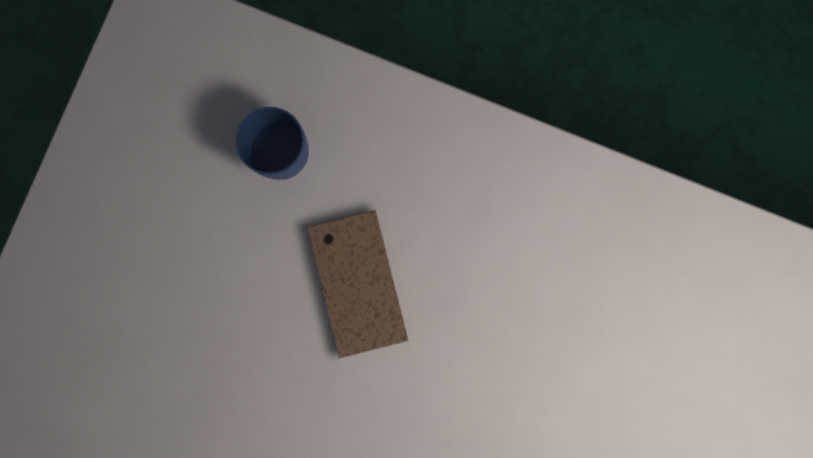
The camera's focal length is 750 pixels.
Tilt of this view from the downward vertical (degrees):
4
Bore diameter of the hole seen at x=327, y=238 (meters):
0.01
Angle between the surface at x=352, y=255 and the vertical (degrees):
90
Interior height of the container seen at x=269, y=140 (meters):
0.05
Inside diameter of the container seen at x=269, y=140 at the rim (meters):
0.05
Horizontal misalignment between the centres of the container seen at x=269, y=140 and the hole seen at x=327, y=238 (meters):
0.09
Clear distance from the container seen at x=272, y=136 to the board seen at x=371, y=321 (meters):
0.05
